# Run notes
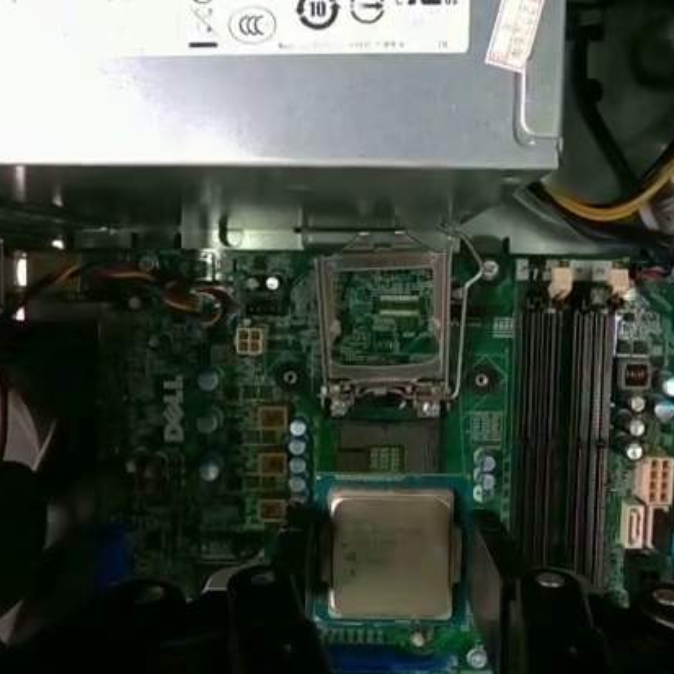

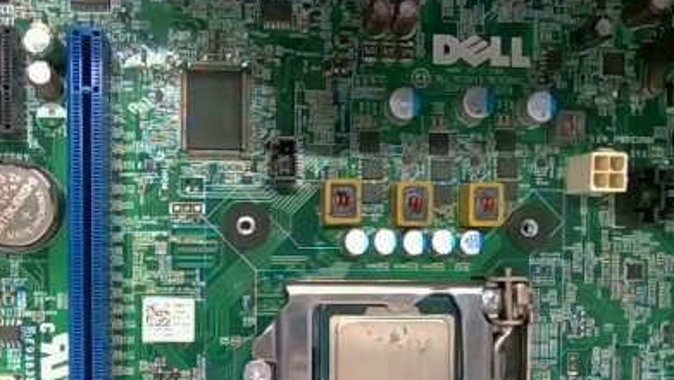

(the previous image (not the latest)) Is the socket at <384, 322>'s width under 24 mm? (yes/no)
no

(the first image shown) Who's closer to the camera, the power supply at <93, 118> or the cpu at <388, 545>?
power supply

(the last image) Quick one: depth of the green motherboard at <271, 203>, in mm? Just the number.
177

